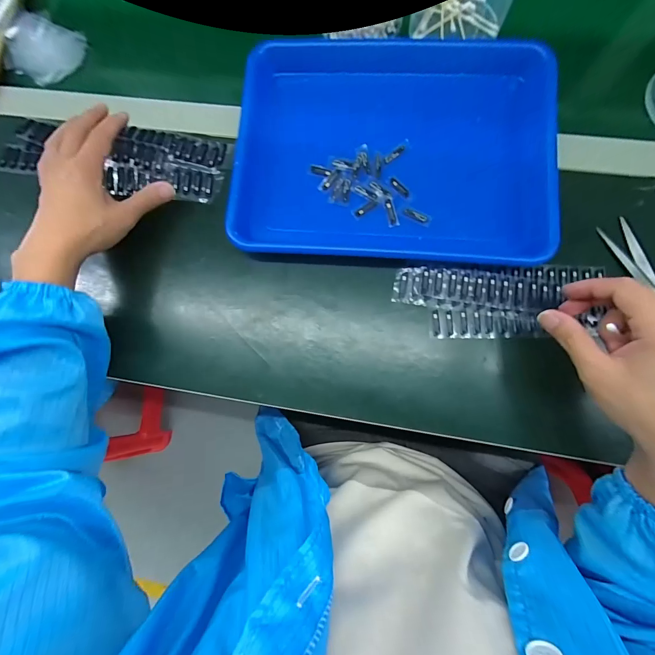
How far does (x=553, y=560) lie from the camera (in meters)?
0.275

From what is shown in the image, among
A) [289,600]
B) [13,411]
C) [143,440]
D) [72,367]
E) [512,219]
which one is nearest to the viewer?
[289,600]

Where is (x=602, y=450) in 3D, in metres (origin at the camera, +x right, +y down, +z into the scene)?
(0.254, 0.113, 0.291)

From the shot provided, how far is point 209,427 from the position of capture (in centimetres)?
131.5

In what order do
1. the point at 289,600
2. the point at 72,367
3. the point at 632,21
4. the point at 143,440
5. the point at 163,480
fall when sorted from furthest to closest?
the point at 163,480 → the point at 143,440 → the point at 632,21 → the point at 72,367 → the point at 289,600

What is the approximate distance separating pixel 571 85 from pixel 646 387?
75.9 cm

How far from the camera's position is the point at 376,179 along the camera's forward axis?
351 mm

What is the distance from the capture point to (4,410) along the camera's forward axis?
0.836 feet

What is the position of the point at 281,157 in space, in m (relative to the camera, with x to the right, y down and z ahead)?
(-0.051, -0.189, 0.351)

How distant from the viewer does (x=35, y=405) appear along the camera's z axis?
0.262m

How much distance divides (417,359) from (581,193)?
0.261 m

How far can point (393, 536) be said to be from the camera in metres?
0.302

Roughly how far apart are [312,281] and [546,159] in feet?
0.879

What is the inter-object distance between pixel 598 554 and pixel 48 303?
0.527 metres

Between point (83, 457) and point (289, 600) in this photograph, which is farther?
point (83, 457)

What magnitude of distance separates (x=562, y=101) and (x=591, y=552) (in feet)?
2.782

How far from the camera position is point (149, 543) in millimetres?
1144

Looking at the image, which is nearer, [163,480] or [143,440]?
[143,440]

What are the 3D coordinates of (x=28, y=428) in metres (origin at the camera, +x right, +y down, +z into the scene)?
(-0.241, 0.081, 0.255)

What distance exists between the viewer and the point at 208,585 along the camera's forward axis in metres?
0.260

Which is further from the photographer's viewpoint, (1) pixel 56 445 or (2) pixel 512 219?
(2) pixel 512 219

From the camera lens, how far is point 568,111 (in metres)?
0.689

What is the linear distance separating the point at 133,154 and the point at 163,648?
0.456 metres
